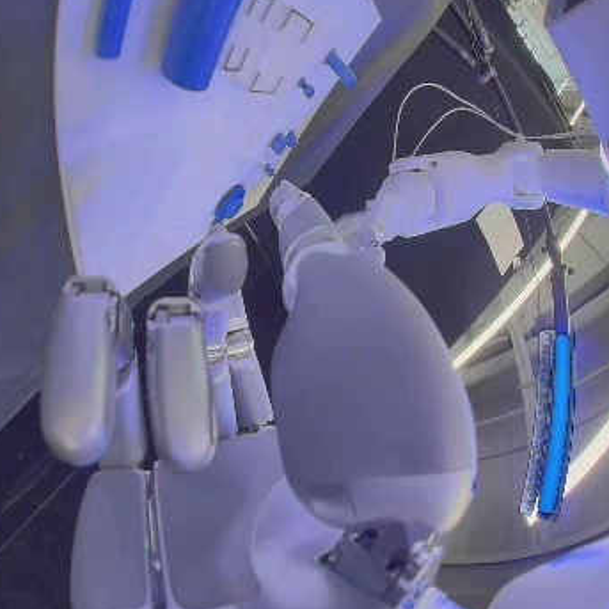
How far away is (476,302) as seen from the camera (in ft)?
3.53

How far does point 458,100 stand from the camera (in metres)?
0.54

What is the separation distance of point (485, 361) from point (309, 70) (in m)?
3.44

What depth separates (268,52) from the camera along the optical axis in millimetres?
146

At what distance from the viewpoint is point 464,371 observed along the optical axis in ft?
9.19

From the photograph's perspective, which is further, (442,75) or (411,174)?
(442,75)

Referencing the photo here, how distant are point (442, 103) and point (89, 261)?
870mm

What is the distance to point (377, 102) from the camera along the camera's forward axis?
63.1 cm

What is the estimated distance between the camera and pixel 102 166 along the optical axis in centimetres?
11.5

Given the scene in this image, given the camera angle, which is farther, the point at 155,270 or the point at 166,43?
the point at 155,270

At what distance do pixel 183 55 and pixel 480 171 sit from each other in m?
0.46

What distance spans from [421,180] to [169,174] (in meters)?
0.35

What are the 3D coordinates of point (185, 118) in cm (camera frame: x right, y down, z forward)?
(-9.3, -12.1, 15.4)

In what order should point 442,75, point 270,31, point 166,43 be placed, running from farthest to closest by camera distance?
point 442,75, point 270,31, point 166,43

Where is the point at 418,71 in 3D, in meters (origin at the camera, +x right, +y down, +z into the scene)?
(0.360, -0.548, 0.548)

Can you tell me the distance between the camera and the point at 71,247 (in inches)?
5.29

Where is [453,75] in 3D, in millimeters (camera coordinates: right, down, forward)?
(466, -533, 516)

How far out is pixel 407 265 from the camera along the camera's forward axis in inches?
43.22

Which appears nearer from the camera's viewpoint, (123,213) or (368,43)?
(123,213)

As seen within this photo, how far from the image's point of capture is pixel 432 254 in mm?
1067

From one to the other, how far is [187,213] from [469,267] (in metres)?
1.25

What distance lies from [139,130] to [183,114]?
4.0cm

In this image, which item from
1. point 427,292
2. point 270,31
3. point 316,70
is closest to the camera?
point 270,31
